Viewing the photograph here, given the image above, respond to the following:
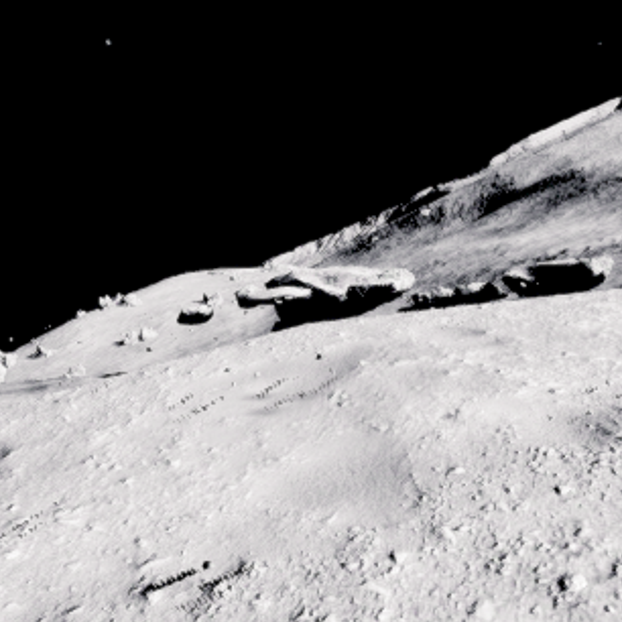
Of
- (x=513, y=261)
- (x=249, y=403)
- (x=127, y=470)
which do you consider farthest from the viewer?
(x=513, y=261)

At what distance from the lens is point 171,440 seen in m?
4.65

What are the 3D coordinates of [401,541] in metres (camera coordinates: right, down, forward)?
(0.41, 1.09, 3.03)

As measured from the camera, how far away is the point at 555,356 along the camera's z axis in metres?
5.18

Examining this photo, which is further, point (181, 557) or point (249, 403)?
point (249, 403)

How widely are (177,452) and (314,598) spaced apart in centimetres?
196

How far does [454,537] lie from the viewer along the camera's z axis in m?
2.98

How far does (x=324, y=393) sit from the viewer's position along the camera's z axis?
16.2ft

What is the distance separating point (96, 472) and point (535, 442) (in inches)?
110

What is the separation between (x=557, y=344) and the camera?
5530 millimetres

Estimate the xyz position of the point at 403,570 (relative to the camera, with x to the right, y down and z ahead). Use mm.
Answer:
(395, 1152, 2835)

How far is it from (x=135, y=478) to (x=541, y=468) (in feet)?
8.07

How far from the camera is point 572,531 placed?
2.87 metres

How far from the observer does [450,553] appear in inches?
113

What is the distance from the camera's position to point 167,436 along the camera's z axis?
4.73 m

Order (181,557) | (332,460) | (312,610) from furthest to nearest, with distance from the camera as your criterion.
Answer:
(332,460), (181,557), (312,610)

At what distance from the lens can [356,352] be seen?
5.57 m

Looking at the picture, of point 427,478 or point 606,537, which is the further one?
point 427,478

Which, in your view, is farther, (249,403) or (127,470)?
(249,403)

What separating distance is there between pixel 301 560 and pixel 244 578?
29cm

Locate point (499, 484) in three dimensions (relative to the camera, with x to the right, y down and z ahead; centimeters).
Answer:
(89, 88, 331)

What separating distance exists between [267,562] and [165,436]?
6.20 feet

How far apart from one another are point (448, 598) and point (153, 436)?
277cm
